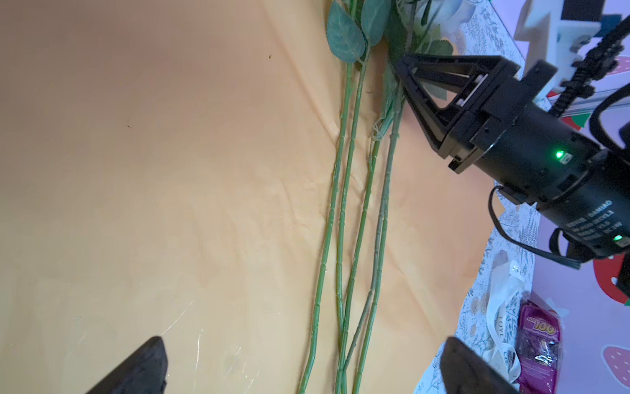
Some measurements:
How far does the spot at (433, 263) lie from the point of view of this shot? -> Maybe 39.7 cm.
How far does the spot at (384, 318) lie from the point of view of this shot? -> Maybe 33.8 cm.
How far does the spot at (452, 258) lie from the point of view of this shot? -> Maybe 43.0 cm.
